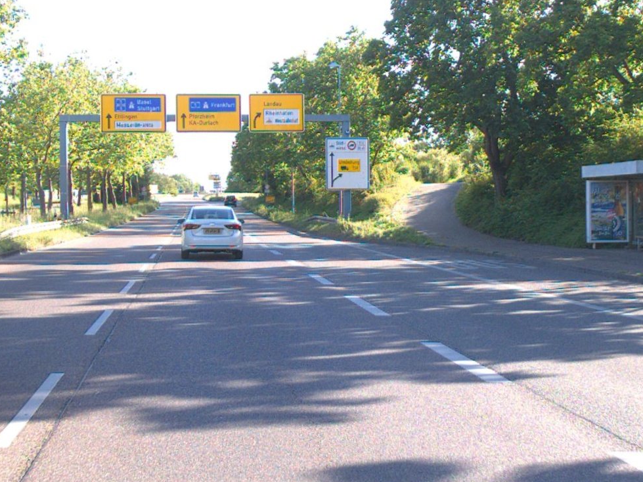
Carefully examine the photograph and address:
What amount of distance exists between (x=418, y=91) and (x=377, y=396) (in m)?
36.2

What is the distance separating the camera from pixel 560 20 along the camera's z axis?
29433 mm

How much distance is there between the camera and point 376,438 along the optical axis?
273 inches

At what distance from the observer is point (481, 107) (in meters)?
37.8

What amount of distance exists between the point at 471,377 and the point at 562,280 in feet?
41.6

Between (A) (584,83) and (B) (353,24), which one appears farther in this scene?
(B) (353,24)

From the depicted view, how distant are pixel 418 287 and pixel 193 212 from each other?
38.2 feet

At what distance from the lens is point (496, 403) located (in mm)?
8175

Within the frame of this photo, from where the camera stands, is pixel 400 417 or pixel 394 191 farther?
pixel 394 191

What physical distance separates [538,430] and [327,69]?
58.7 metres

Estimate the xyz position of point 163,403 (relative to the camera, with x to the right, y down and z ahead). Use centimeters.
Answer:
(-119, 117, 804)

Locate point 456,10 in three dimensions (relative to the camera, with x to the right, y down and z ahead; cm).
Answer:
(477, -778, 3736)

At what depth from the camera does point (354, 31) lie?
63436mm

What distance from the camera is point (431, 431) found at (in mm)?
7152

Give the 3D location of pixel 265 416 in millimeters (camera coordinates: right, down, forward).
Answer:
(-404, 1192, 7628)

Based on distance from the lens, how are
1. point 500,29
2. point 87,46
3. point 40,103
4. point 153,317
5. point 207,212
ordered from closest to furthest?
point 153,317, point 207,212, point 500,29, point 40,103, point 87,46

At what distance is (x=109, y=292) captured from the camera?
705 inches

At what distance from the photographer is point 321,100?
68127mm

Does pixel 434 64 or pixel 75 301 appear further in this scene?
pixel 434 64

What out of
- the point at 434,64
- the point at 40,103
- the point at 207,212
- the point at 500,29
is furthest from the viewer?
the point at 40,103

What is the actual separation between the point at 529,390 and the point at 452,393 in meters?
0.67

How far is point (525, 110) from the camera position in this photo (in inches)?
1486

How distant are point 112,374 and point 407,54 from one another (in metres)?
31.0
